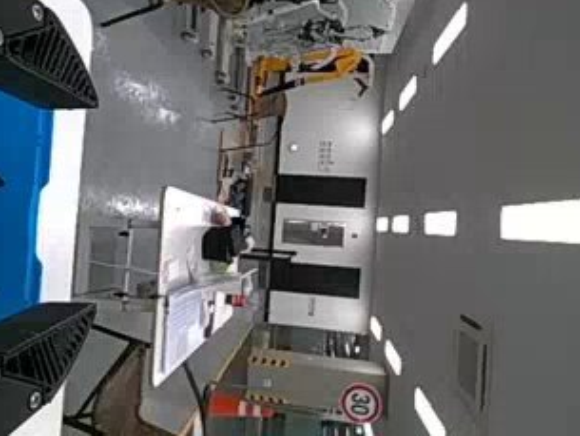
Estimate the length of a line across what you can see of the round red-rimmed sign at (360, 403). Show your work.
Actual span ≈ 45.8 cm
Endpoints: (341, 403), (381, 403)
Apparent span = 381 − 341 = 40 px
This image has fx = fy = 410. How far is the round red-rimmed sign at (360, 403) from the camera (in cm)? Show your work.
Distance from the camera = focal length × actual span / apparent span = 410 × 45.8 / 40 = 469.4 cm
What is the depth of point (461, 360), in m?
4.046
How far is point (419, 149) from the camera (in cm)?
617.1
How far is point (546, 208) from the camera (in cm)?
279.5
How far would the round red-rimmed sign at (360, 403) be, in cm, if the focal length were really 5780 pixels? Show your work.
Distance from the camera = focal length × actual span / apparent span = 5780 × 45.8 / 40 = 6618.1 cm
